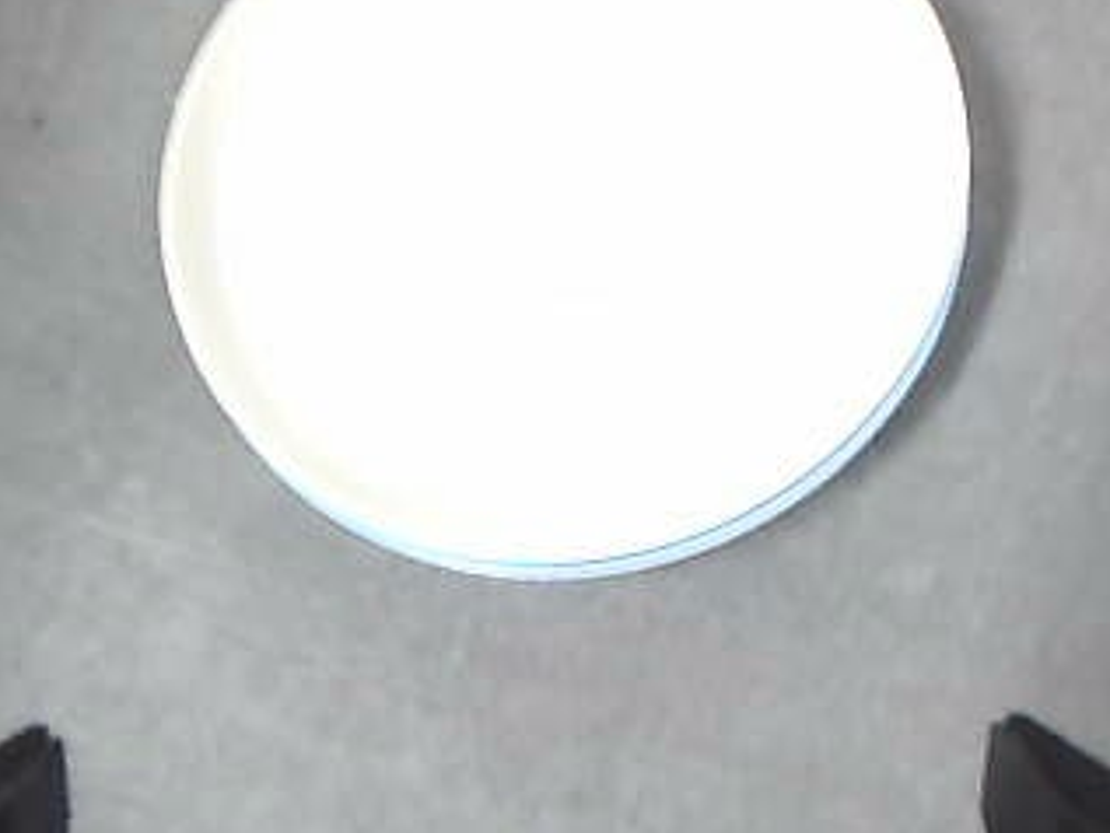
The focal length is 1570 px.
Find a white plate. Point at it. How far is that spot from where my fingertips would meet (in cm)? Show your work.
Where the fingertips would meet: pixel (537, 773), depth ≈ 12.3 cm
White plate: pixel (572, 155), depth ≈ 43.2 cm
Forward = object depth − fingertip depth = 43.2 − 12.3 = 30.9 cm
Right of the fingertips ≈ 1.2 cm
Down from the fingertips ≈ -9.5 cm
Total distance = √(forward² + right² + down²) = √(30.9² + 1.2² + (-9.5)²) = 32.3 cm
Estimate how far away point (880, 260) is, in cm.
40.0
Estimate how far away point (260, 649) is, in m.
0.40
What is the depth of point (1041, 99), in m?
0.42
